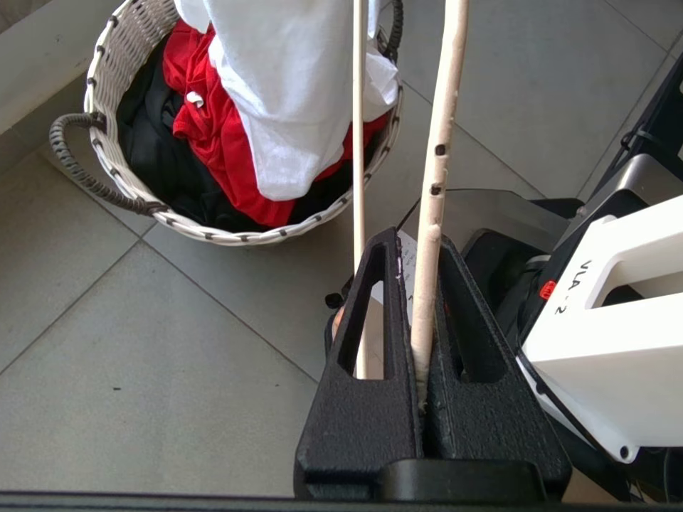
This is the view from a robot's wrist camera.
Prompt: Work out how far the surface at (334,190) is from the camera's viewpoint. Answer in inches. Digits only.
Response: 23.8

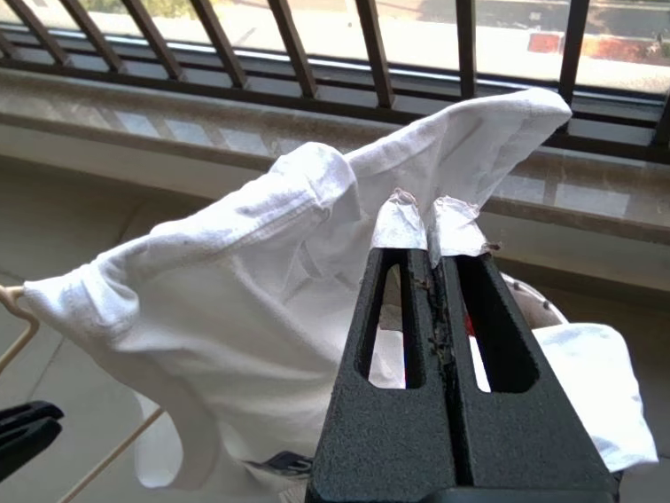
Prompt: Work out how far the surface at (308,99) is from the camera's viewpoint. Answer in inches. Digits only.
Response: 35.8

